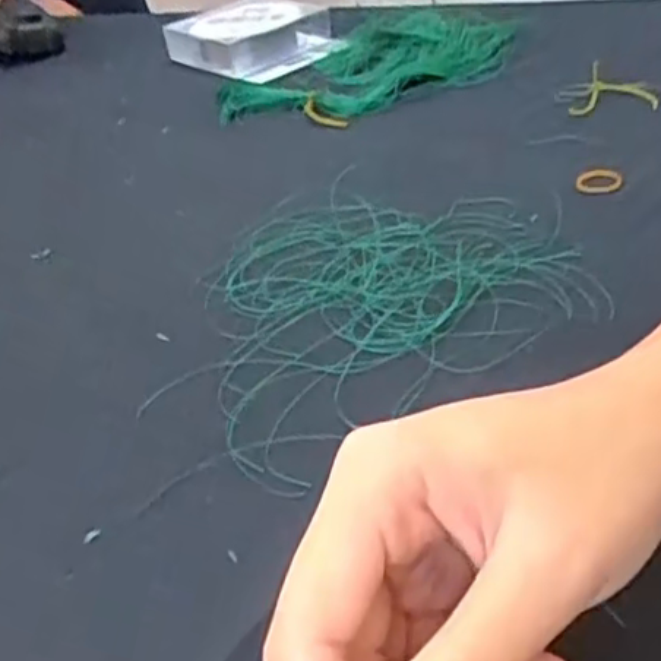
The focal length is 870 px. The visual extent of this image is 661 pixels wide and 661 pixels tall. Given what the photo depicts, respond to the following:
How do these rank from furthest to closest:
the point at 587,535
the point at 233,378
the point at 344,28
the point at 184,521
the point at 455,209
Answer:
the point at 344,28
the point at 455,209
the point at 233,378
the point at 184,521
the point at 587,535

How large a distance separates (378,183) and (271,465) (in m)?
0.183

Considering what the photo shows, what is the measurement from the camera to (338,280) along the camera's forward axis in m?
0.360

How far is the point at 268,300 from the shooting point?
35.4 cm

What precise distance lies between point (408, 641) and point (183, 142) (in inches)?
14.62

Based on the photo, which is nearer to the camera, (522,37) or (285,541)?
(285,541)

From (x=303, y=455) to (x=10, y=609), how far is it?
0.312ft

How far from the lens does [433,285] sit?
336 millimetres

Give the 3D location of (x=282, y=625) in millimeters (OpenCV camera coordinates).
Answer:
(-9, 59, 172)

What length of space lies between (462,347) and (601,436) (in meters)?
0.122

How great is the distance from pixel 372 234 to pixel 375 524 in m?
0.223

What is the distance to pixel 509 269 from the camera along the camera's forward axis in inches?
13.28

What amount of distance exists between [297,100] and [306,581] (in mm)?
382

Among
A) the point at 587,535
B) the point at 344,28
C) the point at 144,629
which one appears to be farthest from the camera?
the point at 344,28

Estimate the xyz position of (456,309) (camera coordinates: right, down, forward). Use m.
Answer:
(0.048, -0.008, 0.324)

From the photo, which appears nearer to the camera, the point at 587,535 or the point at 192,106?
the point at 587,535

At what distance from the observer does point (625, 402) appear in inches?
7.64

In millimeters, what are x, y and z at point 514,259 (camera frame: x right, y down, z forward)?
(73, -28, 343)

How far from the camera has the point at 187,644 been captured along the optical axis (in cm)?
22.7

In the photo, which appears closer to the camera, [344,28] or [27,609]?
[27,609]

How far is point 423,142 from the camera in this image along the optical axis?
441 mm

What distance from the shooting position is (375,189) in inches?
16.15

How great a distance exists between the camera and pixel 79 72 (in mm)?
631
